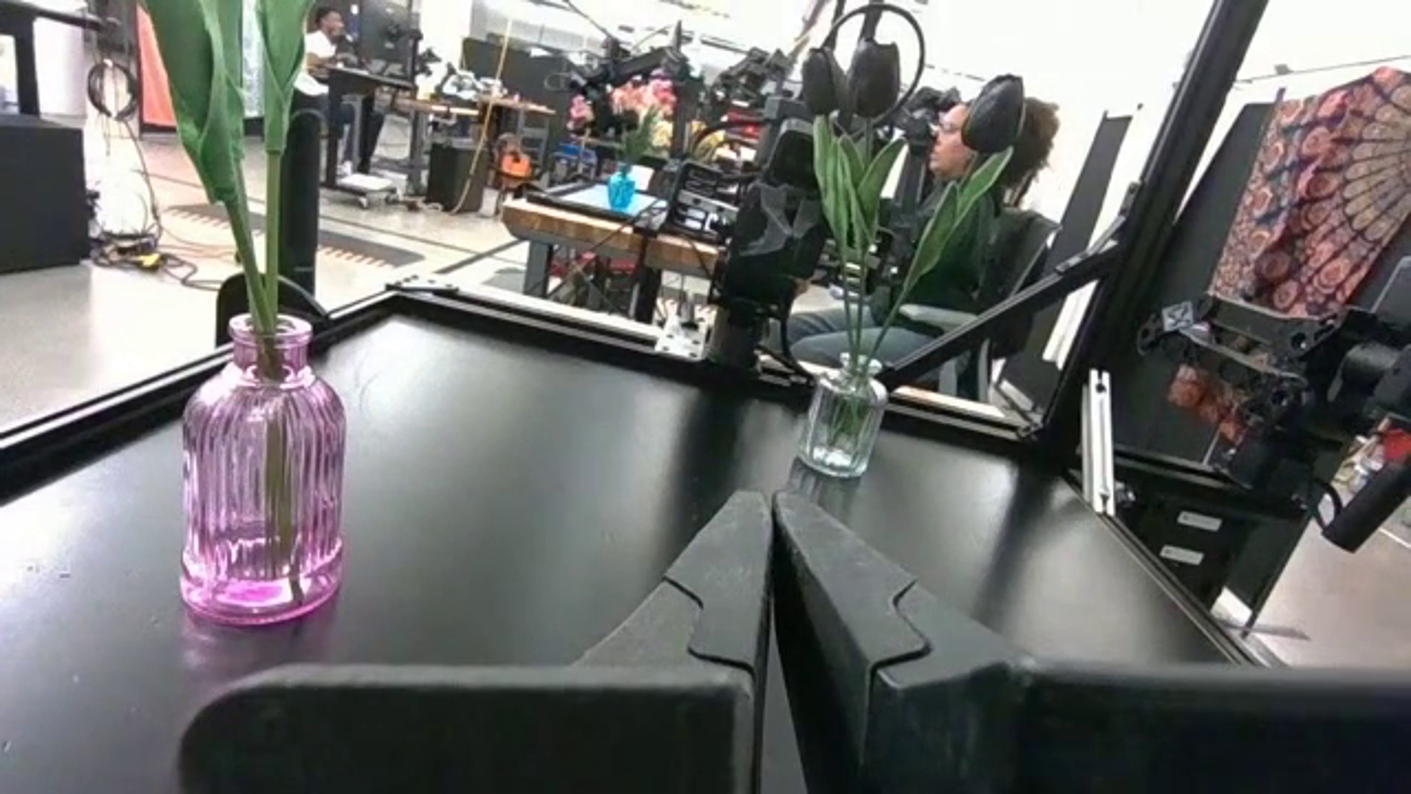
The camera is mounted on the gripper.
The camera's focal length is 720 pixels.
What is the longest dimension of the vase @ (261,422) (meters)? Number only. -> 0.12
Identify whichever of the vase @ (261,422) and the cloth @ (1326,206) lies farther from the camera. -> cloth
